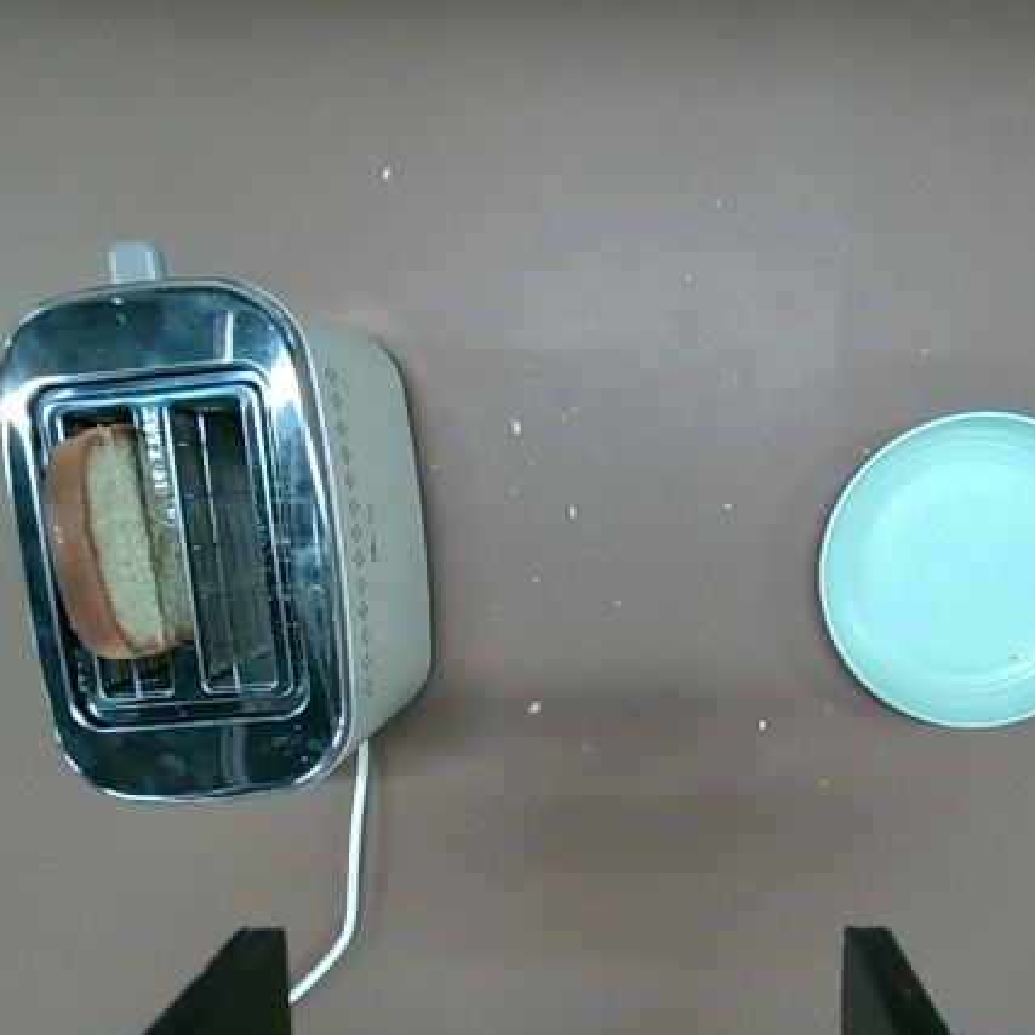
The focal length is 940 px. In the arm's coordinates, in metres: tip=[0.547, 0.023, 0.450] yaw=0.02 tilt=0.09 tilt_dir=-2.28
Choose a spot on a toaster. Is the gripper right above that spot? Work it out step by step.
Toaster: at (267, 413)
Going straight down, the gripper lands at: (653, 581)
Error right in the image ~ -0.168 m
Error up in the image ~ 0.106 m
Image right, in the arm's axes = (cos(yaw), sin(yaw)) = (cos(0.02), sin(0.02)) = (1.000, 0.020)
Image up, in the arm's axes = (-sin(yaw), cos(yaw)) = (-0.020, 1.000)
Move = error right * image right + error up * image up = -0.168 * (1.000, 0.020) + 0.106 * (-0.020, 1.000) = (-0.170, 0.103) m
Goal = tip + move = (0.547, 0.023) + (-0.170, 0.103) = (0.377, 0.126) m
Length of the move = sqrt((-0.170)**2 + 0.103**2) = 0.199 m
Lined up (within 0.02 m)? 0.199 >= 0.02, so no
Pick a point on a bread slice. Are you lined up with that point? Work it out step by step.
Bread slice: at (117, 563)
Going straight down, the gripper lands at: (653, 581)
Error right in the image ~ -0.225 m
Error up in the image ~ 0.043 m
Image right, in the arm's axes = (cos(yaw), sin(yaw)) = (cos(0.02), sin(0.02)) = (1.000, 0.020)
Image up, in the arm's axes = (-sin(yaw), cos(yaw)) = (-0.020, 1.000)
Move = error right * image right + error up * image up = -0.225 * (1.000, 0.020) + 0.043 * (-0.020, 1.000) = (-0.226, 0.038) m
Goal = tip + move = (0.547, 0.023) + (-0.226, 0.038) = (0.321, 0.061) m
Length of the move = sqrt((-0.226)**2 + 0.038**2) = 0.229 m
Lined up (within 0.02 m)? 0.229 >= 0.02, so no
